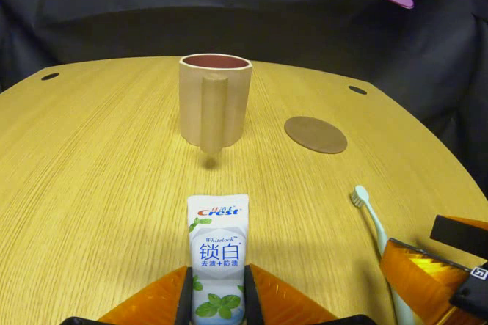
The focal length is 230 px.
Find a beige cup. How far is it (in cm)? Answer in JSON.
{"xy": [197, 72], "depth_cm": 19.4}
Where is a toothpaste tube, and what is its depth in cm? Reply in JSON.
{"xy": [217, 213], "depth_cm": 14.0}
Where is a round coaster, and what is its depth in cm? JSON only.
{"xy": [308, 131], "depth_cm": 29.7}
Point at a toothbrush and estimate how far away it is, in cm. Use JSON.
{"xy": [360, 195], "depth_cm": 20.4}
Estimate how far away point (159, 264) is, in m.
0.157
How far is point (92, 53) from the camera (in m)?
0.537
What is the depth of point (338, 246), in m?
0.175
